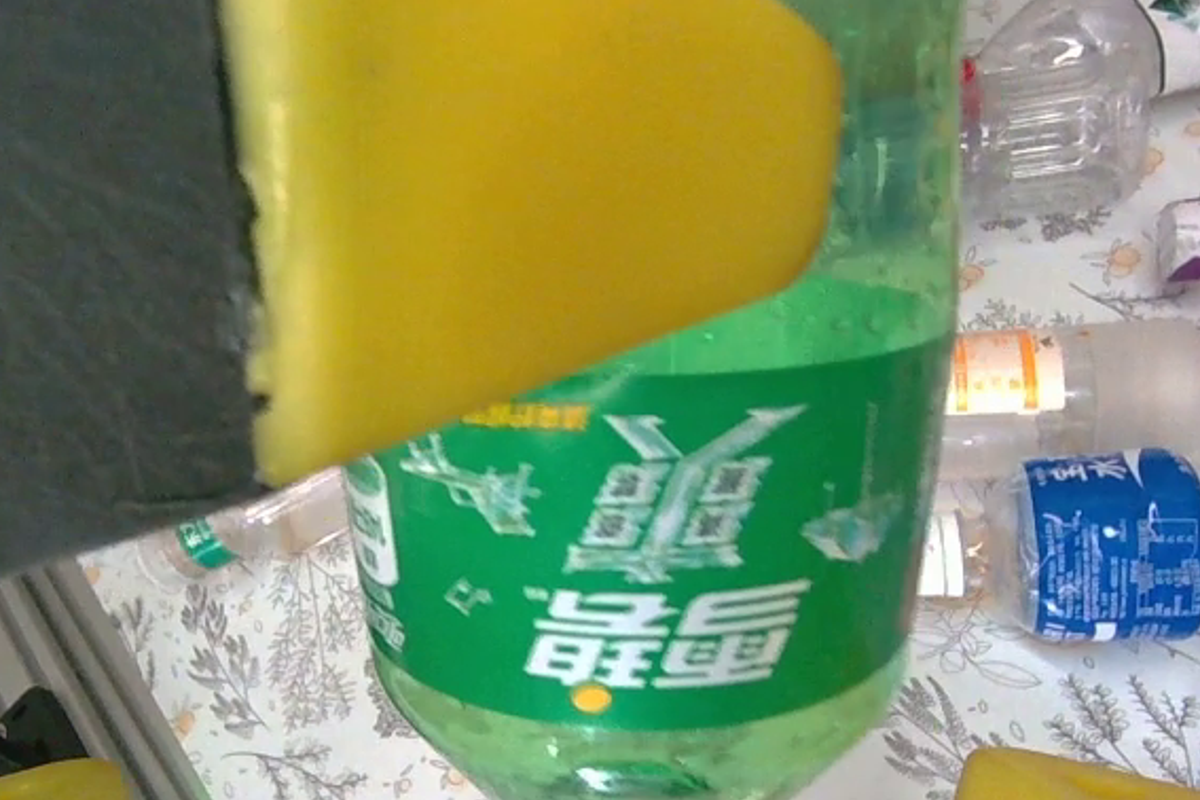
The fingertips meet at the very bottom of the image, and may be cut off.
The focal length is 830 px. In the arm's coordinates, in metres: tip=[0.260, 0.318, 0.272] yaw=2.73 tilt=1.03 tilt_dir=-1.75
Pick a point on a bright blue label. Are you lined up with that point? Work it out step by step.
Bright blue label: pixel (1116, 519)
Spot straight below the gripper: (543, 796)
Offset right in the image ~ 0.126 m
Offset up in the image ~ 0.105 m
Image right, in the arm's axes = (cos(yaw), sin(yaw)) = (cos(2.73), sin(2.73)) = (-0.916, 0.400)
Image up, in the arm's axes = (-sin(yaw), cos(yaw)) = (-0.400, -0.916)
Move = offset right * image right + offset up * image up = 0.126 * (-0.916, 0.400) + 0.105 * (-0.400, -0.916) = (-0.157, -0.046) m
Goal = tip + move = (0.260, 0.318) + (-0.157, -0.046) = (0.103, 0.272) m
Length of the move = sqrt((-0.157)**2 + (-0.046)**2) = 0.164 m
Lined up (within 0.02 m)? 0.164 >= 0.02, so no
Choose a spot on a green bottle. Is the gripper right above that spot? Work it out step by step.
Green bottle: pixel (638, 576)
Spot straight below the gripper: (543, 796)
Offset right in the image ~ 0.021 m
Offset up in the image ~ 0.010 m
Image right, in the arm's axes = (cos(yaw), sin(yaw)) = (cos(2.73), sin(2.73)) = (-0.916, 0.400)
Image up, in the arm's axes = (-sin(yaw), cos(yaw)) = (-0.400, -0.916)
Move = offset right * image right + offset up * image up = 0.021 * (-0.916, 0.400) + 0.010 * (-0.400, -0.916) = (-0.023, -0.001) m
Goal = tip + move = (0.260, 0.318) + (-0.023, -0.001) = (0.237, 0.317) m
Length of the move = sqrt((-0.023)**2 + (-0.001)**2) = 0.023 m
Lined up (within 0.02 m)? 0.023 >= 0.02, so no
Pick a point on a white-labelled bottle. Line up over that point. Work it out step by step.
White-labelled bottle: pixel (303, 515)
Spot straight below the gripper: (543, 796)
Offset right in the image ~ -0.223 m
Offset up in the image ~ 0.207 m
Image right, in the arm's axes = (cos(yaw), sin(yaw)) = (cos(2.73), sin(2.73)) = (-0.916, 0.400)
Image up, in the arm's axes = (-sin(yaw), cos(yaw)) = (-0.400, -0.916)
Move = offset right * image right + offset up * image up = -0.223 * (-0.916, 0.400) + 0.207 * (-0.400, -0.916) = (0.121, -0.279) m
Goal = tip + move = (0.260, 0.318) + (0.121, -0.279) = (0.381, 0.039) m
Length of the move = sqrt(0.121**2 + (-0.279)**2) = 0.304 m
Already lined up (within 0.02 m)? 0.304 >= 0.02, so no
